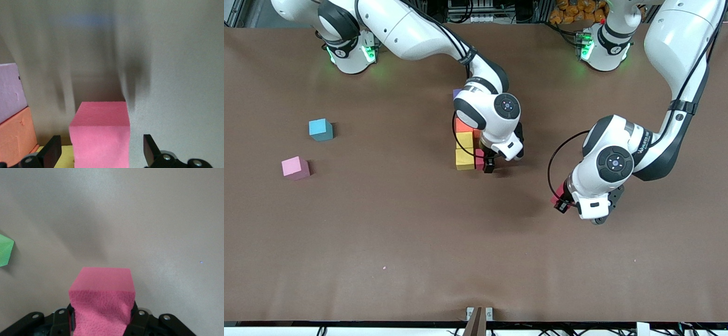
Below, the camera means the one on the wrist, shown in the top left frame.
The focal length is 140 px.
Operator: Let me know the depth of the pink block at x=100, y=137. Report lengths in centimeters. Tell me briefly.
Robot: The pink block at x=100, y=137 is at a depth of 12.9 cm.
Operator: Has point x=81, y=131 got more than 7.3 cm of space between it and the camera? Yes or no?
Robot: yes
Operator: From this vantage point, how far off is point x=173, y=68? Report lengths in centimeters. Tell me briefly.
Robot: From where the picture was taken, point x=173, y=68 is about 17.4 cm away.
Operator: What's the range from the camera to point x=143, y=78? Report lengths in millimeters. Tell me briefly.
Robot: Point x=143, y=78 sits 178 mm from the camera.
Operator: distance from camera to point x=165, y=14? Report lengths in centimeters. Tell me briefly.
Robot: Seen from the camera, point x=165, y=14 lies at a depth of 15.9 cm.
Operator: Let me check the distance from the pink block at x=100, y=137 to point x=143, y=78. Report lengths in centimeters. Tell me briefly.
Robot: A string stretched from the pink block at x=100, y=137 to point x=143, y=78 would measure 9.0 cm.
